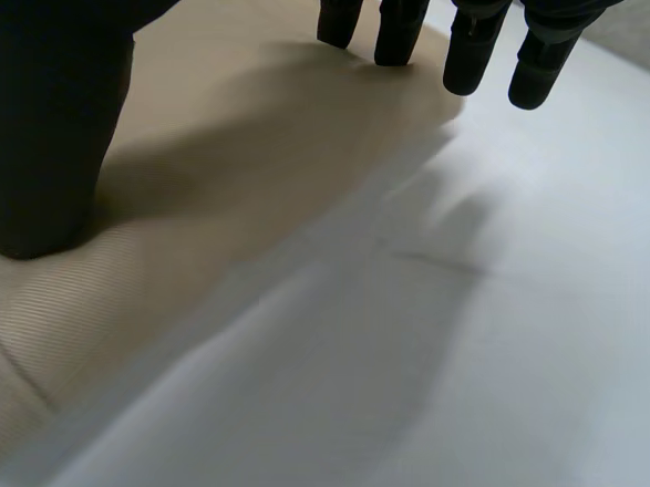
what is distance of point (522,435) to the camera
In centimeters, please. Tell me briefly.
Point (522,435) lies at roughly 13.3 centimeters from the camera.
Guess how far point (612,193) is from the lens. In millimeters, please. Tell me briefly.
The distance from the camera to point (612,193) is 254 millimeters.
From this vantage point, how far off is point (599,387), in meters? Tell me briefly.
Measured from the camera, point (599,387) is 0.153 meters away.
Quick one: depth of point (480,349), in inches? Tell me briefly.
Relative to the camera, point (480,349) sits at a depth of 6.0 inches.
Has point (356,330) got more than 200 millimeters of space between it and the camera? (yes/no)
no
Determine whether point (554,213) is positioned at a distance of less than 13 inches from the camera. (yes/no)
yes
